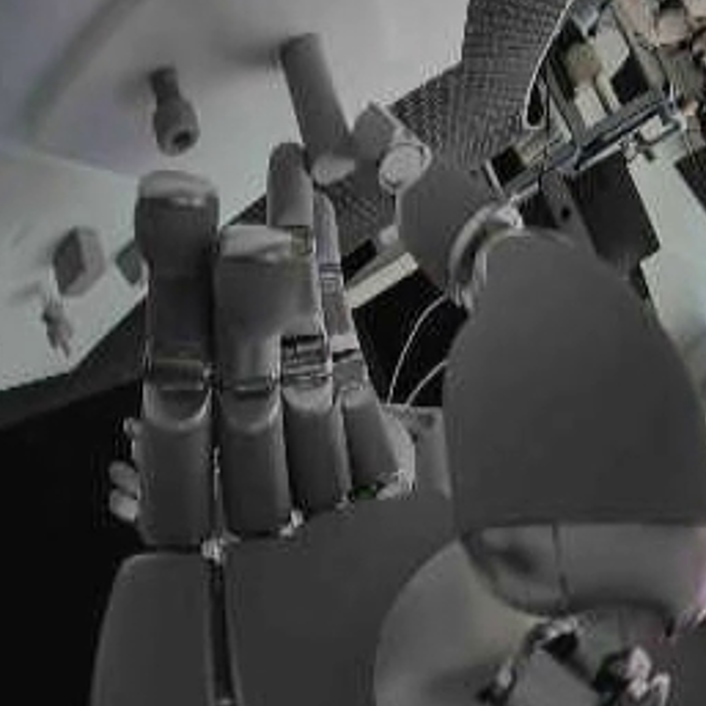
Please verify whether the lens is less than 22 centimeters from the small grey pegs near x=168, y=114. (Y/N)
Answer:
Y
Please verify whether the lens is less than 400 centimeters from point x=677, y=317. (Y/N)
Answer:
Y
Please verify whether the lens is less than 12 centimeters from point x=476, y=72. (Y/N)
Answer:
N
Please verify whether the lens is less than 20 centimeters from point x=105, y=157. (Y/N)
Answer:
Y
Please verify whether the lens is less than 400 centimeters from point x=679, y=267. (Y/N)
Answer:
Y
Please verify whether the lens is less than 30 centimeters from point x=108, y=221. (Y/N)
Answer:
Y
